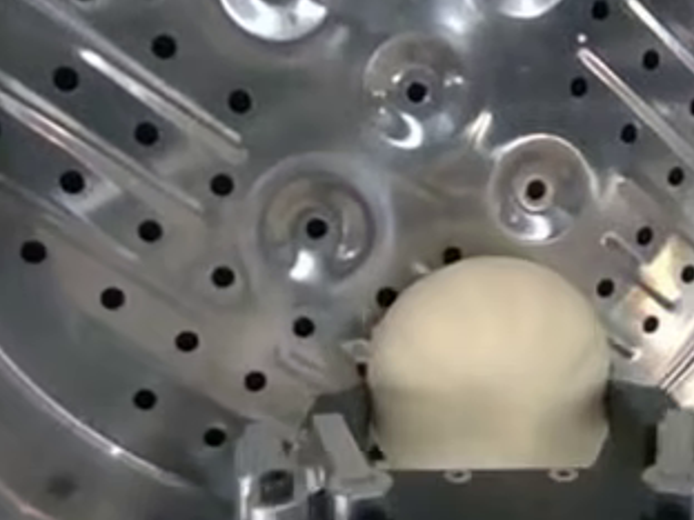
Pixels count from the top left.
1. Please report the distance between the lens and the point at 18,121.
21.2 cm.
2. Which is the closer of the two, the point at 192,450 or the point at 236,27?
The point at 236,27.
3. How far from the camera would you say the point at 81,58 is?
20.9 cm.
